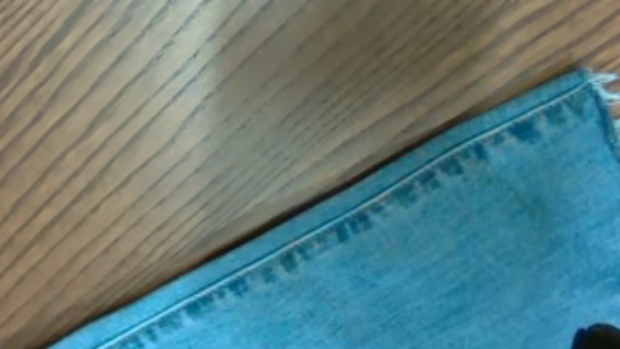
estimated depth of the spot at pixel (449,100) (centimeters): 26.9
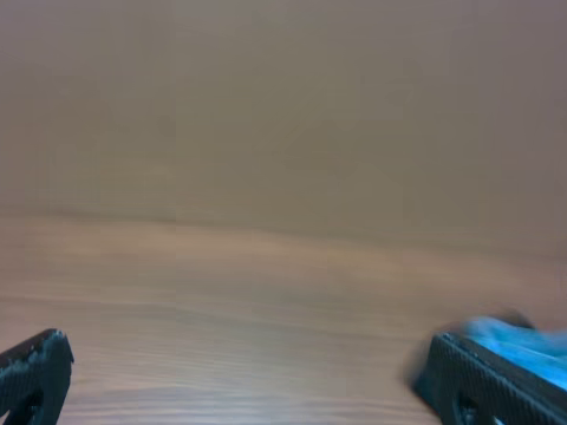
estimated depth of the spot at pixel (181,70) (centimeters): 44.4
